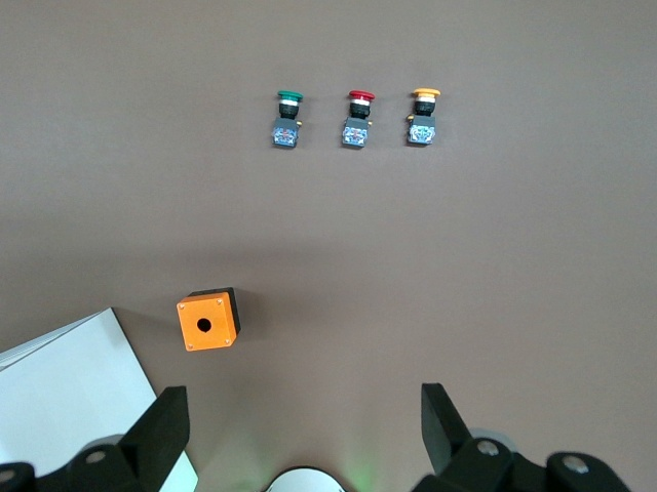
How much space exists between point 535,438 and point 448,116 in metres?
0.57

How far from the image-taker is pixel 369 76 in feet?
1.95

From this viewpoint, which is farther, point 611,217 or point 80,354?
point 611,217

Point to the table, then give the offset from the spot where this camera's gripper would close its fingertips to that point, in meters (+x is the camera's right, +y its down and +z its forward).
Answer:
(305, 425), offset (-0.034, 0.253, 0.529)

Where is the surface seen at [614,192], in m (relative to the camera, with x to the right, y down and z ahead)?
(0.443, -0.087, 0.614)

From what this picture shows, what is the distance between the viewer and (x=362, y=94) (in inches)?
22.47

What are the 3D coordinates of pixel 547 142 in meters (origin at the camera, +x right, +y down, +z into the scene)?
(0.332, -0.161, 0.605)

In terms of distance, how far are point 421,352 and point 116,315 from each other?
0.52m

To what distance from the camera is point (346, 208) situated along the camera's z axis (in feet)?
2.06

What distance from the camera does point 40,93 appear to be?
60.5 centimetres

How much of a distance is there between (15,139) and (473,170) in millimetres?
717

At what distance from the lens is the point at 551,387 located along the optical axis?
0.67 m

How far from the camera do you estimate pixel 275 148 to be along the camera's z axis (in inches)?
24.16

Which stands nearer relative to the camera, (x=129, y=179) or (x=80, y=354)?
(x=80, y=354)

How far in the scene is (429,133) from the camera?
579 millimetres

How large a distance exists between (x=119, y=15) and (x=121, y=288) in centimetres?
42.1

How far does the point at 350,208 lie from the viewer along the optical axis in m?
0.63
